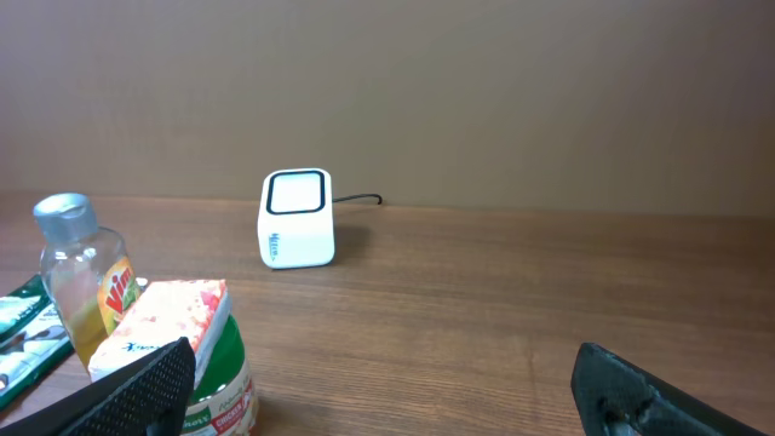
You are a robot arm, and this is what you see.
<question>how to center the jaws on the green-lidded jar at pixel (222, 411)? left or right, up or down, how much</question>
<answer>left by 0.102 meters / down by 0.141 meters</answer>
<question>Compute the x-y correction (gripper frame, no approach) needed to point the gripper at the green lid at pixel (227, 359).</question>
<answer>left by 0.100 meters / down by 0.113 meters</answer>
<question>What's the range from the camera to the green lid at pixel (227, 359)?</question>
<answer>0.247 meters</answer>
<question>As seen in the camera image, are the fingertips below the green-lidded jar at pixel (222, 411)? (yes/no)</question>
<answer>no</answer>
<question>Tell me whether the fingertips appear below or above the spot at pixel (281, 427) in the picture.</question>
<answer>above</answer>
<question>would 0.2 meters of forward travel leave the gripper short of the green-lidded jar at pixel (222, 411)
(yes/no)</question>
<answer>no</answer>
